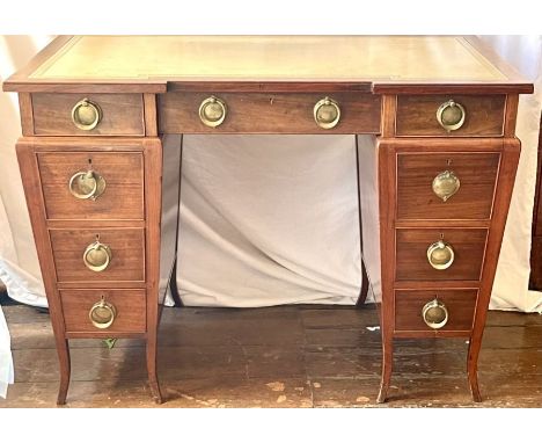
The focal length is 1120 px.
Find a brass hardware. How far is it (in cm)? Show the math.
Location: (87, 184)
Edges: (68, 184), (104, 186)
Size in pixels = √((104 - 68)² + (186 - 184)²) = 36 px
Real size ≈ 7.9 cm
Depth = focal length · real size / size in pixels = 1120 · 7.9 / 36 = 245.8 cm
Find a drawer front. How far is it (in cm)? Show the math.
Location: (268, 114)
Edges: (159, 111), (379, 114)
Size in pixels = √((379 - 159)² + (114 - 111)²) = 220 px
Real size ≈ 48.0 cm
Depth = focal length · real size / size in pixels = 1120 · 48.0 / 220 = 244.4 cm
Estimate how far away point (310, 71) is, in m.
2.46
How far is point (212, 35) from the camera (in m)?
2.72
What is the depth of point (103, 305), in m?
2.57
